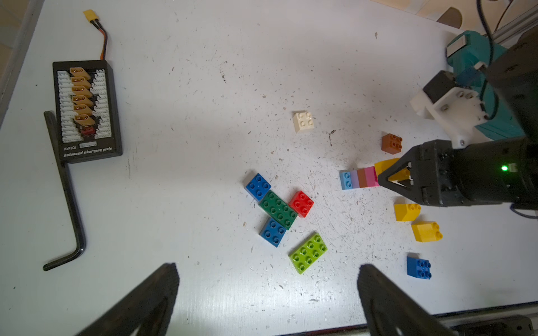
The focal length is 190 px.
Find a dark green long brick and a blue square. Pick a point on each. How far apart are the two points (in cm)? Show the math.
Dark green long brick: pixel (275, 207), depth ≈ 31.5 cm
Blue square: pixel (258, 187), depth ≈ 30.7 cm
Difference in the image plane ≈ 4.2 cm
Depth difference = 31.5 - 30.7 = 0.8 cm
Distance = √(difference in the image plane² + depth difference²) = √(4.2² + 0.8²) = 4.3 cm
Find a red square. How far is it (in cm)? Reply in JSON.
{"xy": [301, 203], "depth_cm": 31.9}
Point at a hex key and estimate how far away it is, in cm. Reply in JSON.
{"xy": [68, 258], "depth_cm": 24.3}
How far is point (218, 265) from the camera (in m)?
0.287
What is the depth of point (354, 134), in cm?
39.7
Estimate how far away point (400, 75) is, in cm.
46.8
